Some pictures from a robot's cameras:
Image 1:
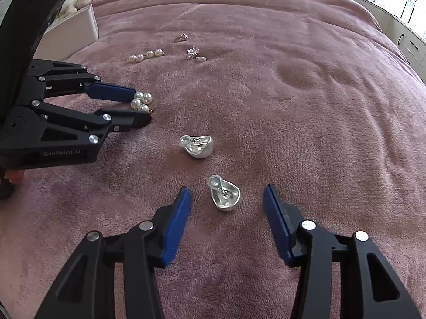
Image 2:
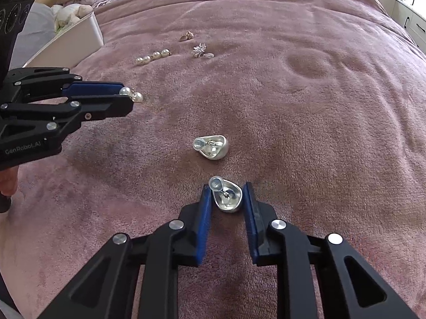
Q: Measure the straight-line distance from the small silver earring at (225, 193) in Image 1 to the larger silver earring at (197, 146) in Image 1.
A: about 4.0 cm
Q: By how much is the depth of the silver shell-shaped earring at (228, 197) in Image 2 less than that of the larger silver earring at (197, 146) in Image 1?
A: 2.2 cm
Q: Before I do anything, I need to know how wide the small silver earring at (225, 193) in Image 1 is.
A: about 2.3 cm
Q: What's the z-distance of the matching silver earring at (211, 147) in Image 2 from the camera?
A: about 13.2 cm
